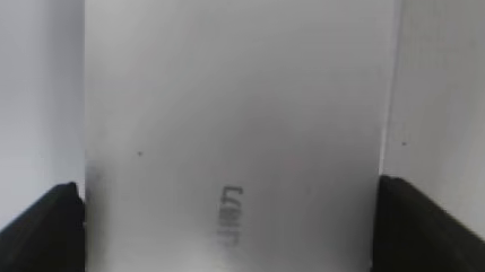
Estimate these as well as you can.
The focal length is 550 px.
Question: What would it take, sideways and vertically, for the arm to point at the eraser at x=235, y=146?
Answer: 0.002 metres to the right / 0.022 metres up.

